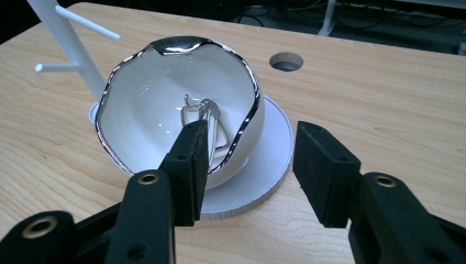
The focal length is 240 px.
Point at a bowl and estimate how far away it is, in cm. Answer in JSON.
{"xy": [185, 81], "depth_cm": 24.7}
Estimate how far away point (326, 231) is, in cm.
20.1
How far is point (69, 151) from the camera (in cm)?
28.4
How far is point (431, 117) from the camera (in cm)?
26.6
